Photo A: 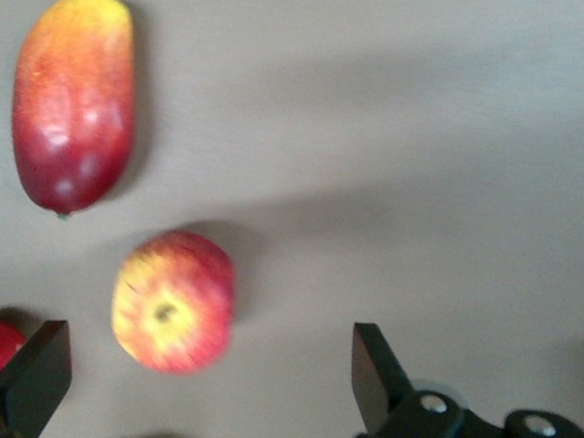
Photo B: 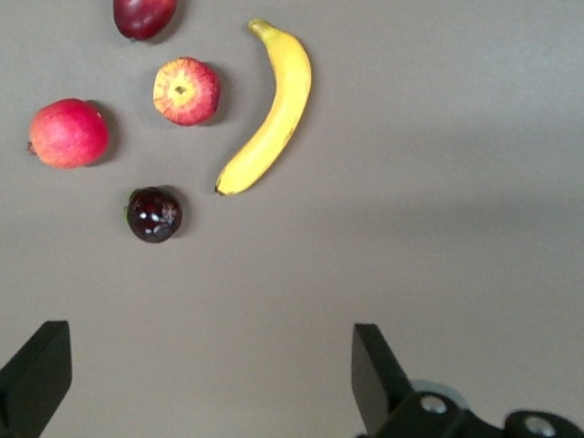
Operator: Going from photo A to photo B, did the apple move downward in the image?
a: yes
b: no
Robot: b
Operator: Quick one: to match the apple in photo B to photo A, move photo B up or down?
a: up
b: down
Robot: b
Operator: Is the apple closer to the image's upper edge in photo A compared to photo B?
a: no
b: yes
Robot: a
